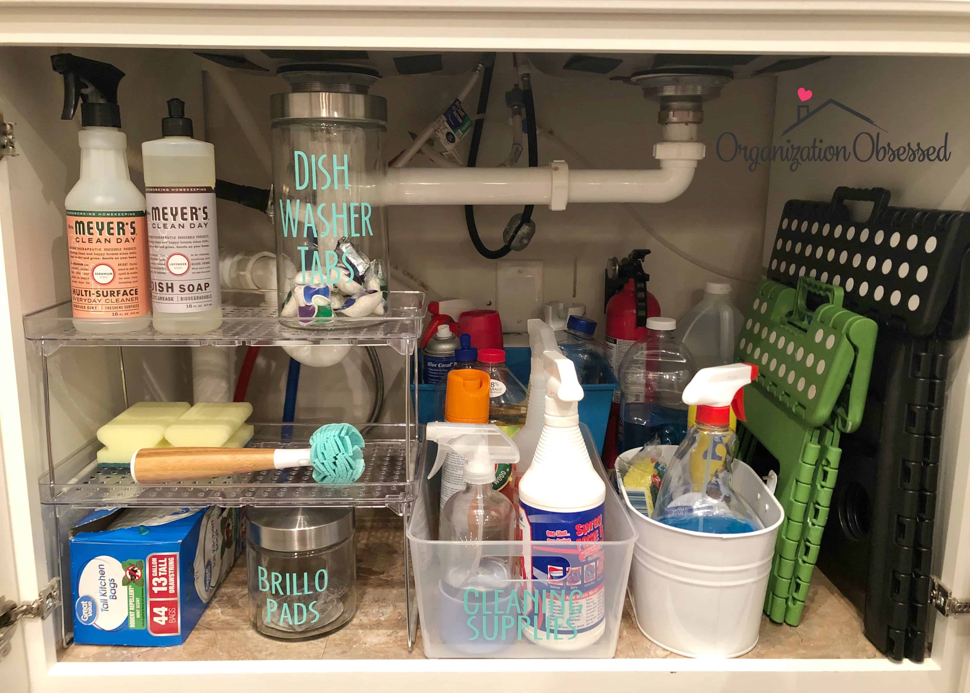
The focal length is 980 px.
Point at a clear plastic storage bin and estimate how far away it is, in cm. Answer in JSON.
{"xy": [504, 588], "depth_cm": 89.7}
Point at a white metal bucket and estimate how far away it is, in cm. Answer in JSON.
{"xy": [703, 575], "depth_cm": 89.6}
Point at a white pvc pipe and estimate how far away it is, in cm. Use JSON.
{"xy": [534, 186], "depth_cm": 107.6}
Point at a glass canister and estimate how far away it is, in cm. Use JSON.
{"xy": [330, 194], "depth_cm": 96.6}
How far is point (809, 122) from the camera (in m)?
1.171
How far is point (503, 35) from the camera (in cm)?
80.7
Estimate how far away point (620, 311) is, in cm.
118.7
